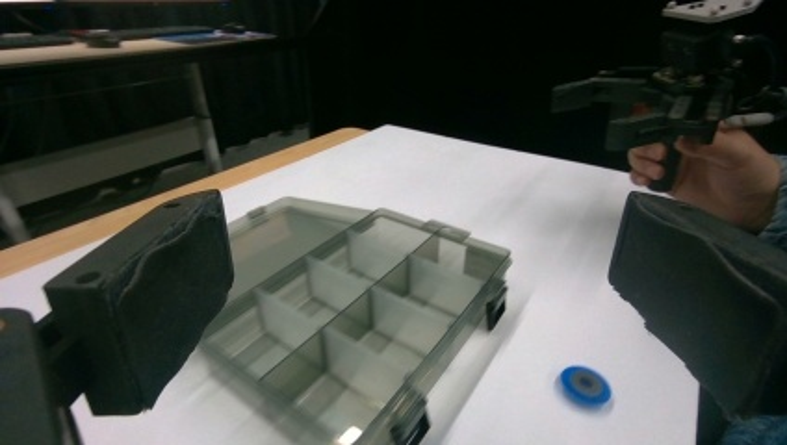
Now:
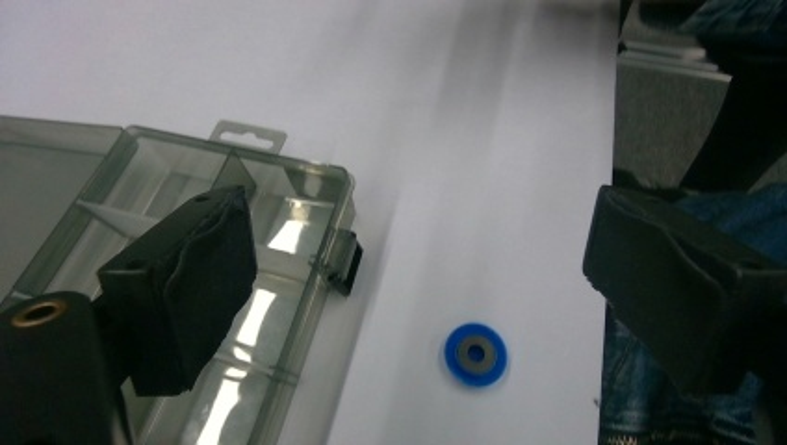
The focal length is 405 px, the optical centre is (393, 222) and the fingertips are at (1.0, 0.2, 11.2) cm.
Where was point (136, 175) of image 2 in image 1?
[362, 242]
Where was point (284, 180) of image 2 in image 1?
[462, 258]
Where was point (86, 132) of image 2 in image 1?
[343, 214]
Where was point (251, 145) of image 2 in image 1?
[448, 232]
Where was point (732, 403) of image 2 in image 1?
out of view
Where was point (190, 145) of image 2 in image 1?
[411, 225]
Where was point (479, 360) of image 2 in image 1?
[589, 387]
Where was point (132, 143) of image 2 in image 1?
[373, 220]
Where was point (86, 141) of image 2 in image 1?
[344, 216]
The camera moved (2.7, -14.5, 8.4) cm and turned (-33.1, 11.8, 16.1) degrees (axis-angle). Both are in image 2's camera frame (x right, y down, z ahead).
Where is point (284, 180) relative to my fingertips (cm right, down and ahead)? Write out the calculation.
In image 1: (462, 258)
Lens distortion: small
Without the rotation = (462, 258) rotated by (33.1, -11.8, -16.1) degrees = (352, -1)
Shift in y = -1 - 180 = -181 px
Pixels from centre = -1 - 222 = -223 px
Depth = (focal length * move down - pixels from centre * move ahead) / shift = (405 * (-14.5) - (-223) * 8.4) / (-181) = (-5872.5 - (-1873.2)) / (-181) = -3999.3 / (-181) = 22.1 cm
Right of the camera = (x - centre x) * depth / focal length = (284 - 393) * 22.1 / 405 = -5.9 cm
Down from the camera = (y - centre y) * depth / focal length = (180 - 222) * 22.1 / 405 = -2.3 cm
Offset = (right, down, depth) - fingertips = (-5.9, -2.3, 22.1) - (1.0, 0.2, 11.2) = (-6.9, -2.5, 10.9) cm
Between the fingers? no
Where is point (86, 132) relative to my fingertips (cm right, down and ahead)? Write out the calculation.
In image 1: (343, 214)
Lens distortion: small
Without the rotation = (343, 214) rotated by (33.1, -11.8, -16.1) degrees = (195, -25)
Shift in y = -25 - 132 = -157 px
Pixels from centre = -25 - 222 = -247 px
Depth = (focal length * move down - pixels from centre * move ahead) / shift = (405 * (-14.5) - (-247) * 8.4) / (-157) = (-5872.5 - (-2074.8)) / (-157) = -3797.7 / (-157) = 24.2 cm
Right of the camera ≈ -18.6 cm
Down from the camera ≈ -5.5 cm
Offset = (right, down, depth) - fingertips = (-18.6, -5.5, 24.2) - (1.0, 0.2, 11.2) = (-19.6, -5.7, 13.0) cm
Between the fingers? no
